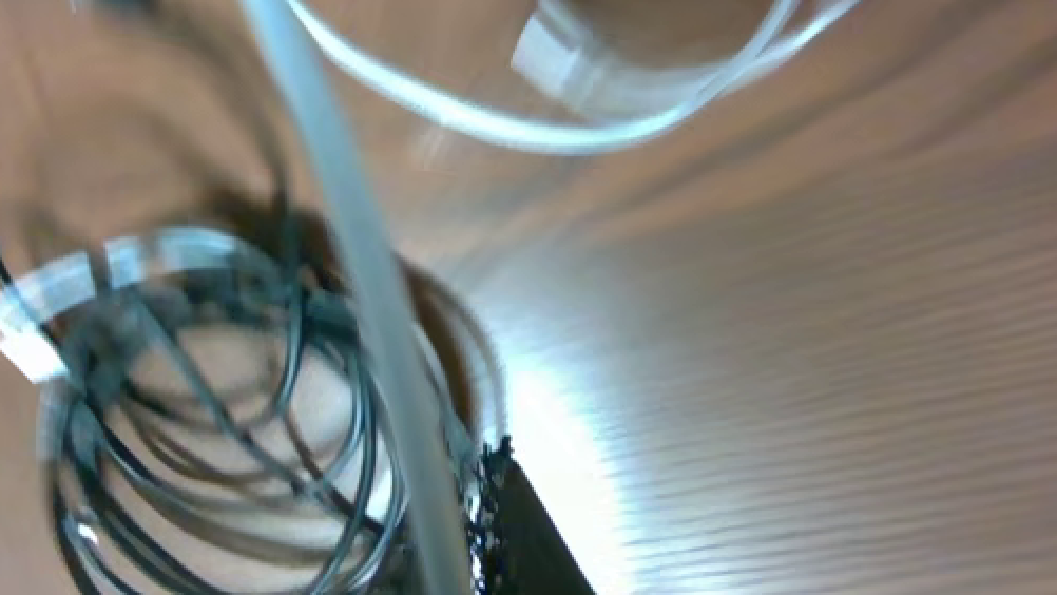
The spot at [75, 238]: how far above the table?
It's 0.0 cm up.
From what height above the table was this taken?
The camera is at 21.5 cm.
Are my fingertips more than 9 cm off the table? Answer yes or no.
Yes.
